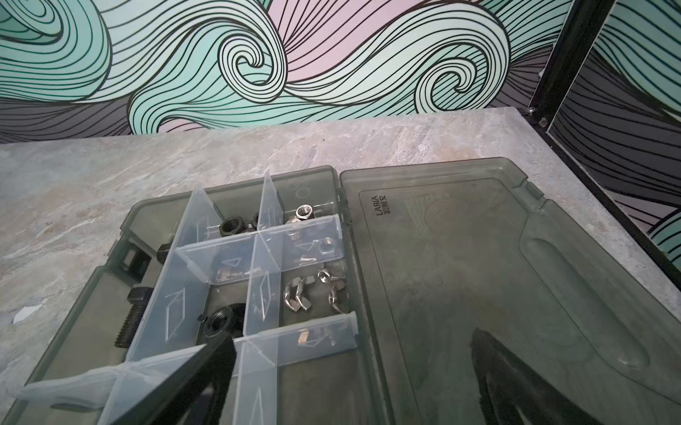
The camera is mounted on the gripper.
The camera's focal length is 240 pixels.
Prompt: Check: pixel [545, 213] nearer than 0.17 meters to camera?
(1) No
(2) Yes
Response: 1

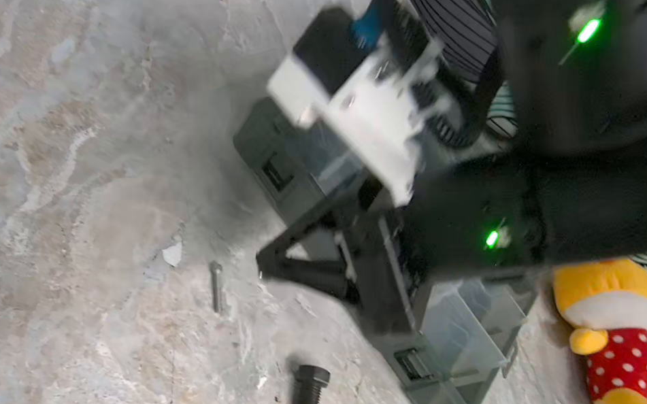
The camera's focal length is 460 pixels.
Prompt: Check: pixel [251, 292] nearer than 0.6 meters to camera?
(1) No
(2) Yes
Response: 2

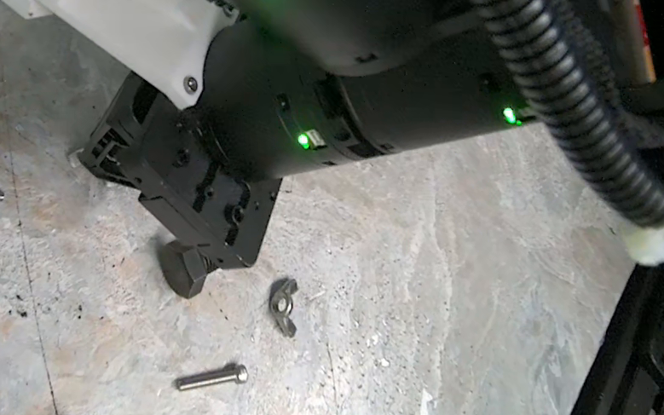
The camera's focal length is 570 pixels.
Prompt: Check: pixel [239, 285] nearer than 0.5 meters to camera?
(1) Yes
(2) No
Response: 1

